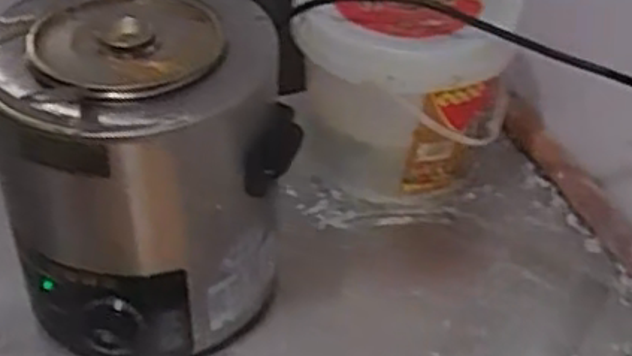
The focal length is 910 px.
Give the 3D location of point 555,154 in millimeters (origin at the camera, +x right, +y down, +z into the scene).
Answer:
(265, -26, 1010)

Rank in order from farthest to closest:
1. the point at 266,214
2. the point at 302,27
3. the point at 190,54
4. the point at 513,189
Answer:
the point at 513,189 > the point at 302,27 > the point at 266,214 > the point at 190,54

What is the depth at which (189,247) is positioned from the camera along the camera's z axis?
2.402ft

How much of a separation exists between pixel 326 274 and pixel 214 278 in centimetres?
17.4

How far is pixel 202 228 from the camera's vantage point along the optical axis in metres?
0.729

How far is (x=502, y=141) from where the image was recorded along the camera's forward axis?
1046 millimetres

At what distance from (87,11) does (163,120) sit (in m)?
0.149

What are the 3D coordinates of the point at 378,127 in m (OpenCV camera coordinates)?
(0.062, -0.049, 0.899)

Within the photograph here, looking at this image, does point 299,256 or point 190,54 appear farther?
point 299,256

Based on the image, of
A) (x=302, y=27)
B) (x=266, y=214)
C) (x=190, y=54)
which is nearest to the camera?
(x=190, y=54)

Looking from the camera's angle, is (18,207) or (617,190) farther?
(617,190)

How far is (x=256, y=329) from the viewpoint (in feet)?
2.722

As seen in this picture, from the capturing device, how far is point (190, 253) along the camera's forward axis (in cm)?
73.6

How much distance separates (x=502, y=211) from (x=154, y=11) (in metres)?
0.438

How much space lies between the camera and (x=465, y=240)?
3.082ft

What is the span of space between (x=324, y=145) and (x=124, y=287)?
1.028ft

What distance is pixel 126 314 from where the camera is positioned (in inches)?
29.73

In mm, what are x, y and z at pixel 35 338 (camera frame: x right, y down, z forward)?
(-256, 146, 841)

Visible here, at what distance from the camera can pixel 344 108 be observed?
0.908 metres

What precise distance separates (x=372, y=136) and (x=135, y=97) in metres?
0.297

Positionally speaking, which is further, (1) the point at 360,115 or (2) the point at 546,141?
(2) the point at 546,141

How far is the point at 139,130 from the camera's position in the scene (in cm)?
65.3

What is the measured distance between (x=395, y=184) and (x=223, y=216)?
290 mm
